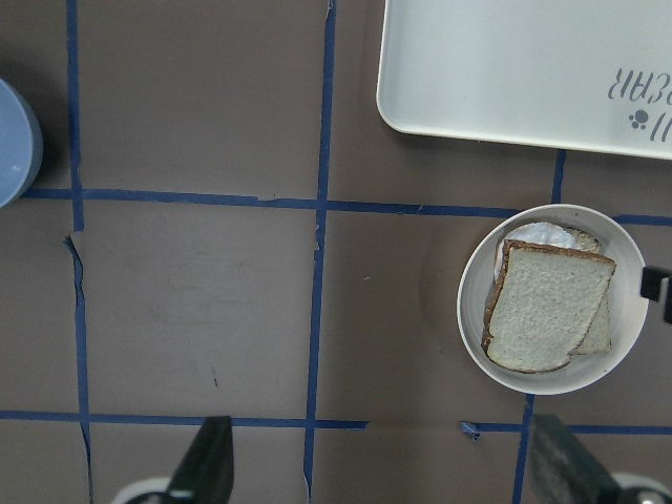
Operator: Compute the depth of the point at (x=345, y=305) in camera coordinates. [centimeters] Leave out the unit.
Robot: 51.2
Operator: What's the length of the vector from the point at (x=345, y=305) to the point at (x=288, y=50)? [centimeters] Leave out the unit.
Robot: 25.9
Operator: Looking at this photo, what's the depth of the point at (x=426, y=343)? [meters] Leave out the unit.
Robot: 0.525
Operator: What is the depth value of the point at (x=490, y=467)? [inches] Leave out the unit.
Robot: 21.8
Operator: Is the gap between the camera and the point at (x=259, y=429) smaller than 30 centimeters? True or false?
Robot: false
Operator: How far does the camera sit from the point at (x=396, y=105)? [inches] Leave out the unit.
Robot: 18.8
